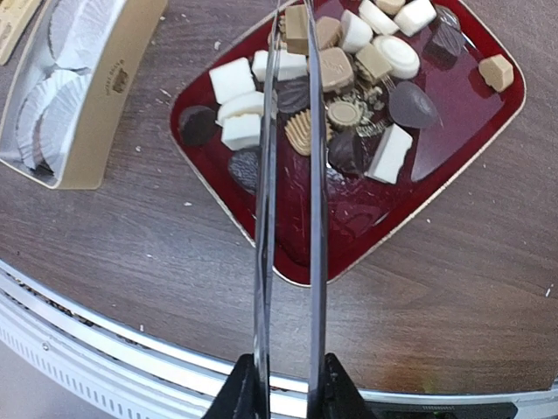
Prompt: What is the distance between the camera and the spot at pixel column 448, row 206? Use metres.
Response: Depth: 0.191 m.

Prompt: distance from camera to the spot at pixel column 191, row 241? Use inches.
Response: Close to 8.5 in.

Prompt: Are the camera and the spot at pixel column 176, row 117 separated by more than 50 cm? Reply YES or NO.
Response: NO

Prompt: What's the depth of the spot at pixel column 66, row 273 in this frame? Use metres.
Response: Around 0.236 m.

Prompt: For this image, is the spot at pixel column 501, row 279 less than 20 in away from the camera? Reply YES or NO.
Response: YES

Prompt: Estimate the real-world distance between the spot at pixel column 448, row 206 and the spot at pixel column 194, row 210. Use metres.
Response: My estimate is 0.186 m.

